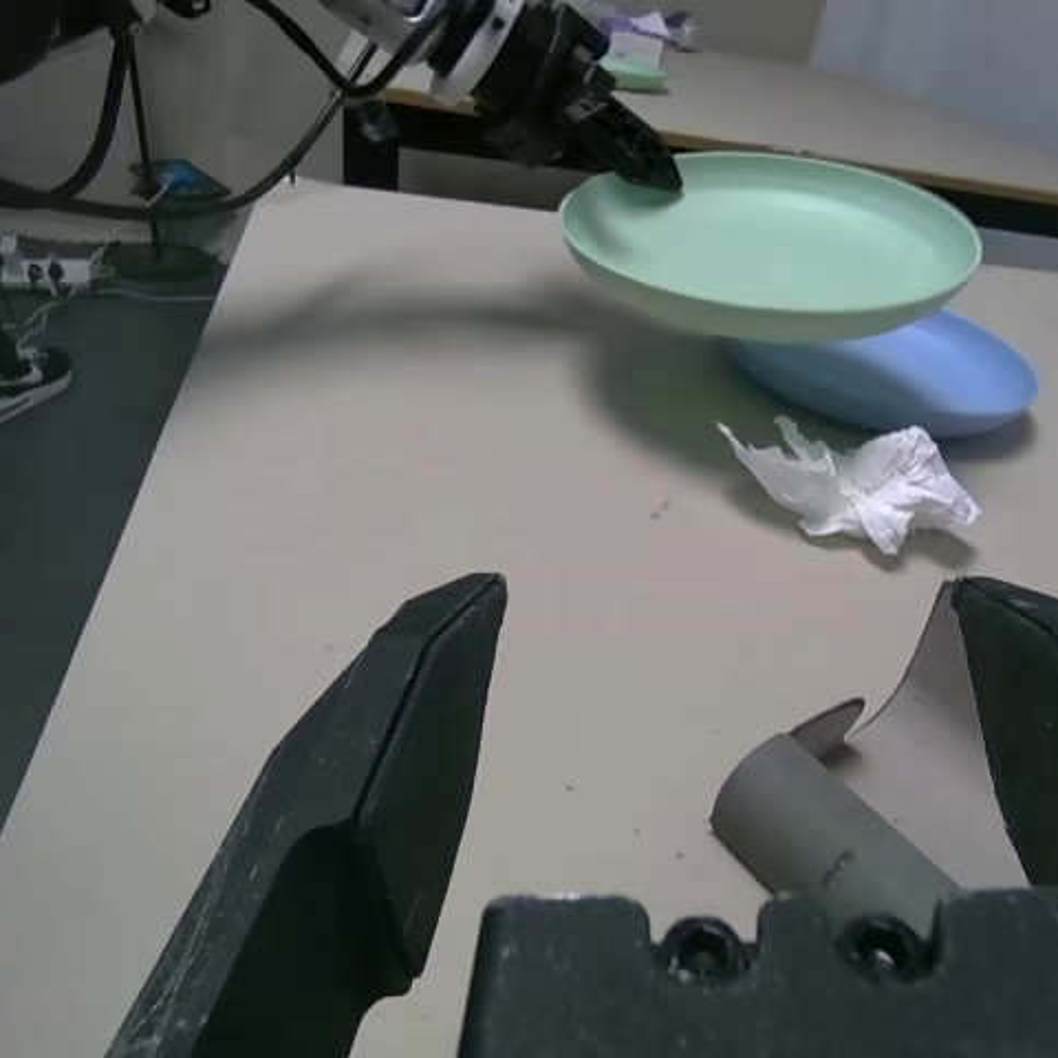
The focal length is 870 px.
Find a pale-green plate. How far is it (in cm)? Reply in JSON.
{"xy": [779, 247], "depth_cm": 44.2}
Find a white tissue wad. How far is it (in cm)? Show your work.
Pixel: (882, 490)
Edges: (757, 479), (970, 496)
Span in the image = √((970 - 757)² + (496 - 479)²) = 214 px
Actual span ≈ 8.5 cm
Distance from the camera = focal length × actual span / span in the image = 870 × 8.5 / 214 = 34.6 cm
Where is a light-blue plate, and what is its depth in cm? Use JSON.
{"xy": [942, 375], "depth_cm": 50.3}
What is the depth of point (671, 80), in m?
1.378
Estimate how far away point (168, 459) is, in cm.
29.1
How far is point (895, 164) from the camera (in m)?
1.171
